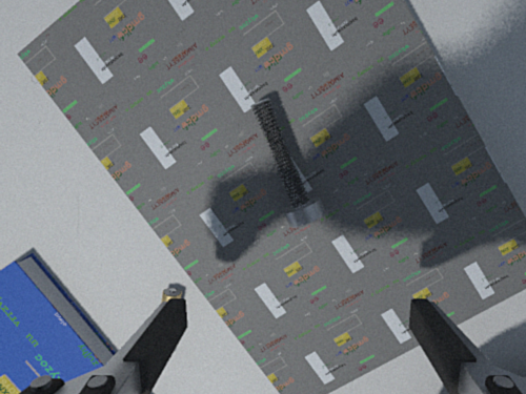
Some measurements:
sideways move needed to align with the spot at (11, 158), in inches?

left by 6.3

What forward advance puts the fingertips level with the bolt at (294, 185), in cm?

2.8

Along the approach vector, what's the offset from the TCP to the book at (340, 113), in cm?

3.9

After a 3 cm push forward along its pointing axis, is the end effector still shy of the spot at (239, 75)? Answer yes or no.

Yes

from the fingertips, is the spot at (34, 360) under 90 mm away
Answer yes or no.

No

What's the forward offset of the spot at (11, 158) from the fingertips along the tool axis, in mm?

60

